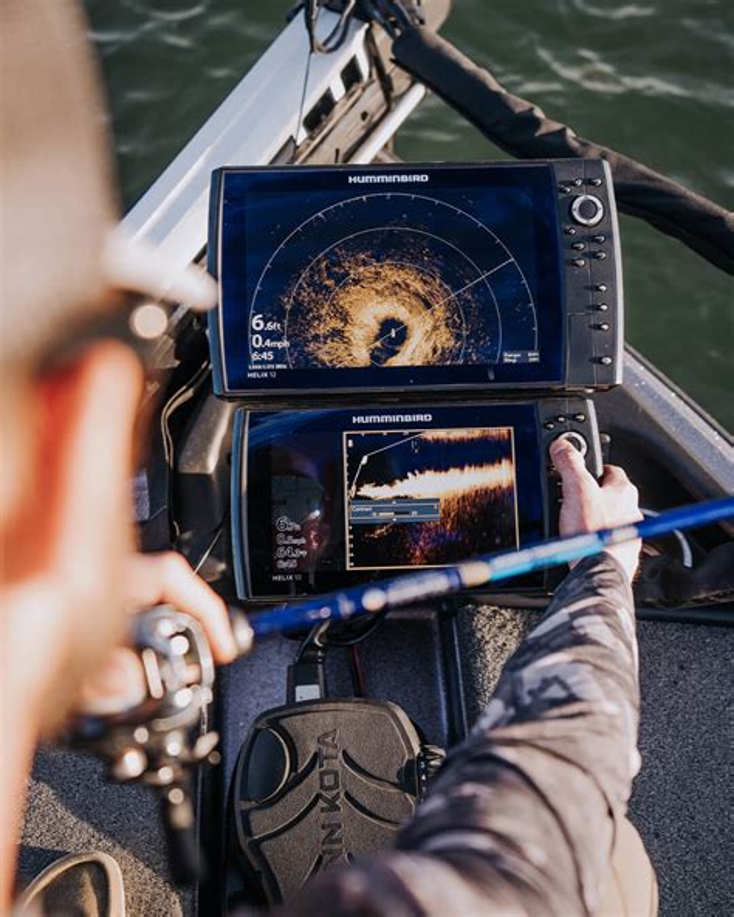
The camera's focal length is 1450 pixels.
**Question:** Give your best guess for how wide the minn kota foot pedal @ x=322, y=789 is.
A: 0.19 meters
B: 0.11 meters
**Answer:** A

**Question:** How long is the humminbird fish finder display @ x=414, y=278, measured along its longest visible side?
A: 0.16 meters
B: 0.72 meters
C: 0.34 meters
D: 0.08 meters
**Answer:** C

